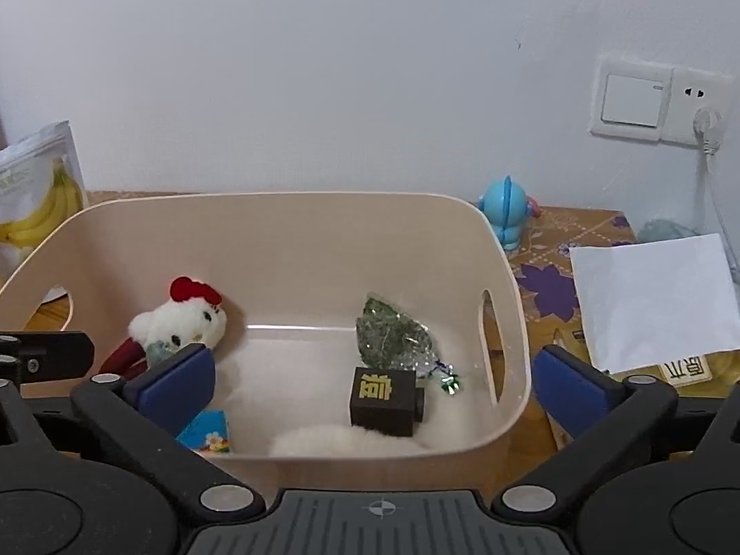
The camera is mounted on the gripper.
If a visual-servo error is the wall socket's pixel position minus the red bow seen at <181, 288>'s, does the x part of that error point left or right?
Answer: right
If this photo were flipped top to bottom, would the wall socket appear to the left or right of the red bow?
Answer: right
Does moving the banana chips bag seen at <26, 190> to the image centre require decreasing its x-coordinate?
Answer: no
